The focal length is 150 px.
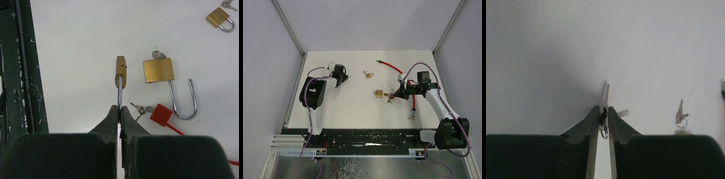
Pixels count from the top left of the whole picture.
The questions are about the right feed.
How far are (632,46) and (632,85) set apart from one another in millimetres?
44

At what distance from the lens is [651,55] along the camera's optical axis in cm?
18.2

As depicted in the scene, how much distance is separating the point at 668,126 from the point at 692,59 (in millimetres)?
116

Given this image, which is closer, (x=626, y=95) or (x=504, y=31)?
(x=504, y=31)

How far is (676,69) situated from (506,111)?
0.697 feet

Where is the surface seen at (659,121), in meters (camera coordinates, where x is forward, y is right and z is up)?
(0.209, 0.077, -0.043)

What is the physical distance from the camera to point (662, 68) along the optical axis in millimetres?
197

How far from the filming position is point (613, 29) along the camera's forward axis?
0.15m

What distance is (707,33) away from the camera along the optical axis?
24.6cm

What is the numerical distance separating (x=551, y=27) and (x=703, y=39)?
0.811 feet

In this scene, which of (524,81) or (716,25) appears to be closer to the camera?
(524,81)

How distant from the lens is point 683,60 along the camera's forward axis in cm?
22.0

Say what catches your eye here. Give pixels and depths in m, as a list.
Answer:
- key (606, 95): 0.153 m

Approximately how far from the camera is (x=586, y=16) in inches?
5.17

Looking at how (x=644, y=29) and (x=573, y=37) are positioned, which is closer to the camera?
(x=573, y=37)

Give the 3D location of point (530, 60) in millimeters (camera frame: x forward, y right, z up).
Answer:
(113, -60, 24)

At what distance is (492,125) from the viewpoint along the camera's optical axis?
0.346 feet

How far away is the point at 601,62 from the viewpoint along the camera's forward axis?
0.15 meters
